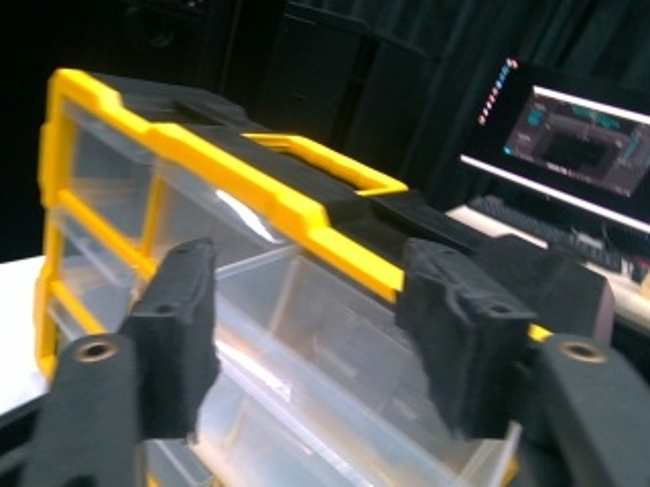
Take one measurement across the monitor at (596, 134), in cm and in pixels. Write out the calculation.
Physical size: about 36.5 cm
Opposite edges: (572, 208), (613, 84)
Apparent size = sqrt((613 - 572)^2 + (208 - 84)^2) = 131 px
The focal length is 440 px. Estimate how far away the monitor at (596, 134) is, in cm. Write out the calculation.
Distance = focal length * physical size / apparent size = 440 * 36.5 / 131 = 122.6 cm
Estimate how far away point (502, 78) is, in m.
1.426
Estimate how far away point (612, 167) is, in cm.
128.6
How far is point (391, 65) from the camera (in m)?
1.503
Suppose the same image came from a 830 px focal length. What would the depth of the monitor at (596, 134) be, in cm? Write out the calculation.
Distance = focal length * physical size / apparent size = 830 * 36.5 / 131 = 231.3 cm
